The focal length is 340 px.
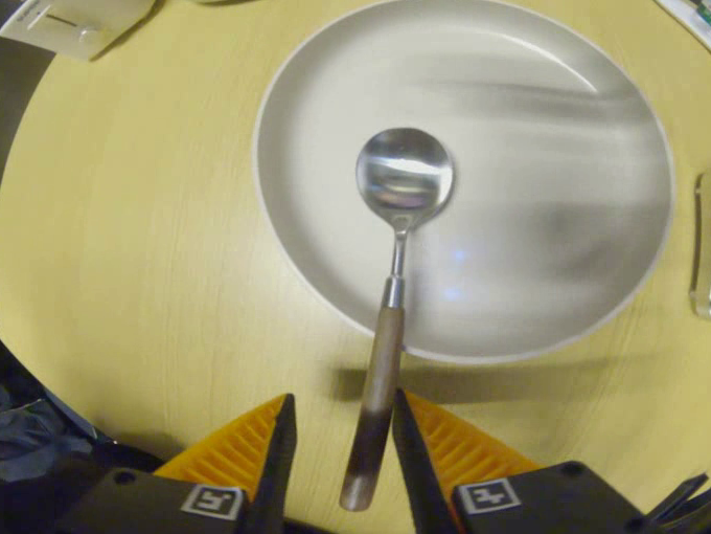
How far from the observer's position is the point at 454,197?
161 mm

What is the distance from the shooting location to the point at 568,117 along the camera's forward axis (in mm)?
143

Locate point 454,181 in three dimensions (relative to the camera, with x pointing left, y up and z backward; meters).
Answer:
(-0.049, 0.049, -0.161)

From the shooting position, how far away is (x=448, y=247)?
0.531 feet

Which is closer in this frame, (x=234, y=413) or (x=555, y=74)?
(x=555, y=74)

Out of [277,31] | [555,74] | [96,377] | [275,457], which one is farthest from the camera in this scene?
[96,377]

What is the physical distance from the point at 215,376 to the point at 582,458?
0.245m

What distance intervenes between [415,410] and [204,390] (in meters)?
0.144

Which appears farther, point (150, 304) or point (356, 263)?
point (150, 304)

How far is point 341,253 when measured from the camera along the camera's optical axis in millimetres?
164

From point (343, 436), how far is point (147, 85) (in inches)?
13.12

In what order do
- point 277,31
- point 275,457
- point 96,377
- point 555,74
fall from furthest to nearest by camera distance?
point 96,377
point 277,31
point 555,74
point 275,457

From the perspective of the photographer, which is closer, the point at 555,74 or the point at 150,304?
the point at 555,74

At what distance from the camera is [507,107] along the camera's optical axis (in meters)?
0.152

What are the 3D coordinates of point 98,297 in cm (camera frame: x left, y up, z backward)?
(20.2, -2.7, -21.5)

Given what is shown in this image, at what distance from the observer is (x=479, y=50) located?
0.151 meters

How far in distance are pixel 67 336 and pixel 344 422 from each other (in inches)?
10.48

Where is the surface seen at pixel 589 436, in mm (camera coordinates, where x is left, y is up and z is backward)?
(-143, -116, -147)

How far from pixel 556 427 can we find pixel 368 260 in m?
0.156

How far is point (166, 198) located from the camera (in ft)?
0.651

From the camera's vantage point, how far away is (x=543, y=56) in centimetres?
14.1

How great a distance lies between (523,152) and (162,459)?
0.354 meters

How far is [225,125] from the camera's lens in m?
0.191
